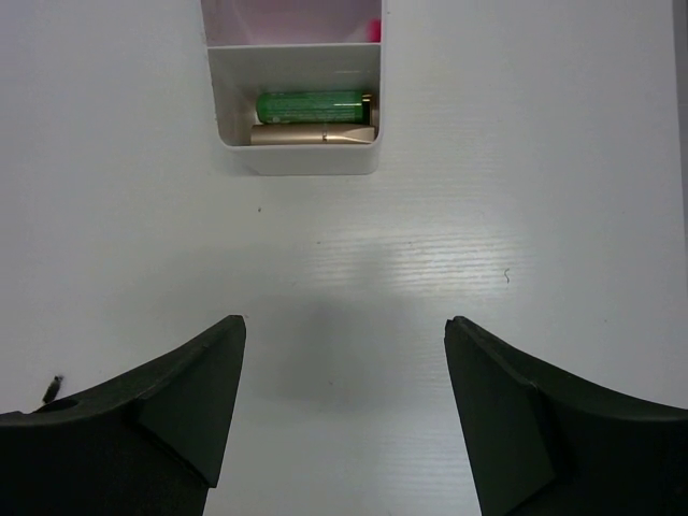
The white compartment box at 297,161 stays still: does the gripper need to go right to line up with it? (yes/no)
No

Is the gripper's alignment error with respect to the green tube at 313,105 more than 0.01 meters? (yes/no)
Yes

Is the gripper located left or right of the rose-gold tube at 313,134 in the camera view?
right

